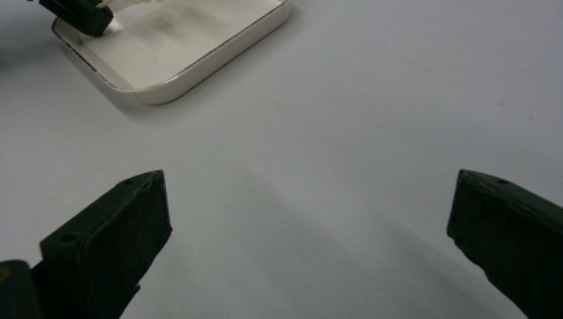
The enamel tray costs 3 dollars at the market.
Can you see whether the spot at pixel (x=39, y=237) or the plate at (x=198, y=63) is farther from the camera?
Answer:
the plate at (x=198, y=63)
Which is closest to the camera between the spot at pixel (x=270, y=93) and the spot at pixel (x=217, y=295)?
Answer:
the spot at pixel (x=217, y=295)
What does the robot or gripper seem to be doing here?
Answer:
Handling something at a tray
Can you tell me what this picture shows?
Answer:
A pale tabletop seen between two dark gripper fingers, with a cream rounded tray at the top left and a dark object at the tray's edge.
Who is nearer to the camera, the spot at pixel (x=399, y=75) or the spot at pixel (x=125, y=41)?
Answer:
the spot at pixel (x=399, y=75)
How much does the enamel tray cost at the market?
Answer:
It costs 3 dollars.
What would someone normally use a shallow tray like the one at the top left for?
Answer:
A shallow tray is normally used for holding or carrying small items or food.
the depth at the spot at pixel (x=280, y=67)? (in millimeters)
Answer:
186 millimetres
